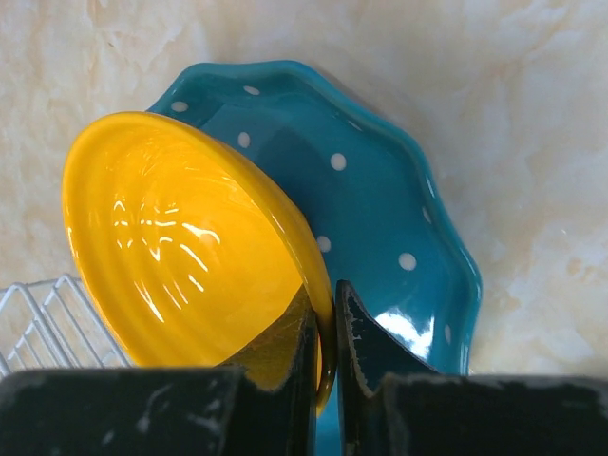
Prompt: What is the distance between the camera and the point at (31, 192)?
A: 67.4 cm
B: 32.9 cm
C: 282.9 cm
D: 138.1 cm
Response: B

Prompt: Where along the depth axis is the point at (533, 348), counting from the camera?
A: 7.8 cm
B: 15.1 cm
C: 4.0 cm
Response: B

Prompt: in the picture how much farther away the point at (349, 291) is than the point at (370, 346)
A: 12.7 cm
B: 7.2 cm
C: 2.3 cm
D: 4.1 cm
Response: D

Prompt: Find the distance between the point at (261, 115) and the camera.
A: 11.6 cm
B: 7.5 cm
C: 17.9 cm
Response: C

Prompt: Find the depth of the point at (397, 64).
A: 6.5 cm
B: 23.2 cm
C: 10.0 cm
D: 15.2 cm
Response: D

